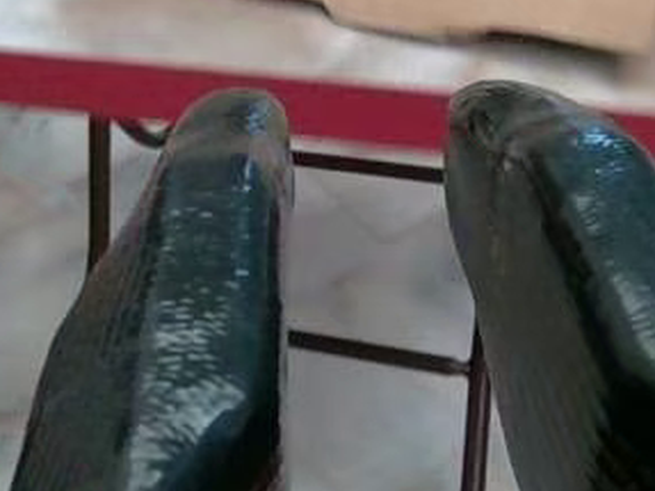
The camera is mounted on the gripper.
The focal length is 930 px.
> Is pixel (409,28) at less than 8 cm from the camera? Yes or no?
no
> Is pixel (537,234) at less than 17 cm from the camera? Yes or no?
yes
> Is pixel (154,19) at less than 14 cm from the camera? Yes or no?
no
